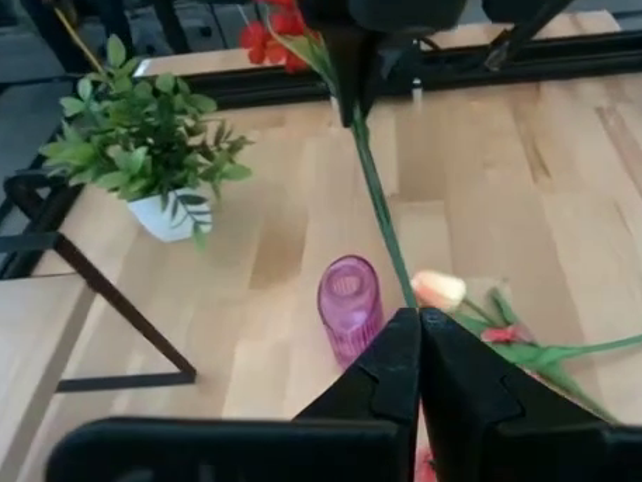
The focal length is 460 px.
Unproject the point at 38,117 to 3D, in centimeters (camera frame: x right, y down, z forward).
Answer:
(-145.7, -64.0, 249.2)

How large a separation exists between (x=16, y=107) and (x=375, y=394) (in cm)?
311.3

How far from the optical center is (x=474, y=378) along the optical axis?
0.219 ft

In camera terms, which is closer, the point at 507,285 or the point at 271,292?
the point at 507,285

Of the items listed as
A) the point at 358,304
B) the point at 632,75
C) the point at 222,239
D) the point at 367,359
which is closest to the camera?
the point at 367,359

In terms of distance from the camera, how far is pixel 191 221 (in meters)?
0.433

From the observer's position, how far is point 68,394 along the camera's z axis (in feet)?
1.292

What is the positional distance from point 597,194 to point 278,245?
1.065 feet

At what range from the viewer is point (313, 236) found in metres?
0.464

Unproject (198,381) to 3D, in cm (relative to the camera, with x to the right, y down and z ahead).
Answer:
(-9.9, 11.5, 37.9)

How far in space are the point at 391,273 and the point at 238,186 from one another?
22.1 cm

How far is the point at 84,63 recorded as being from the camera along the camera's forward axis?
7.647 feet

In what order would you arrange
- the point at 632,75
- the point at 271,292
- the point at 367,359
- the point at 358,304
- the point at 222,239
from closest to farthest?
the point at 367,359, the point at 358,304, the point at 271,292, the point at 222,239, the point at 632,75

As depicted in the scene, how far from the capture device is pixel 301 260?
0.445 metres

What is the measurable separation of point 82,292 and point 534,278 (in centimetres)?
34.1

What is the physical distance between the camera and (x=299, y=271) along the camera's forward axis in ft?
1.434

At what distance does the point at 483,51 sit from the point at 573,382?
17.64 inches

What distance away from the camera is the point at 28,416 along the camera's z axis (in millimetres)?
221

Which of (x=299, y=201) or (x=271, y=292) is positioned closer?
(x=271, y=292)

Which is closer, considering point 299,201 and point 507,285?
point 507,285

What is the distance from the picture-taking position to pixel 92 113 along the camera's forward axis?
16.01 inches

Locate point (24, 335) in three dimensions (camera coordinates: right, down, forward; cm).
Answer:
(-15.5, 5.0, 25.0)

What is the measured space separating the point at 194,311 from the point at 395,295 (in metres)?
0.184
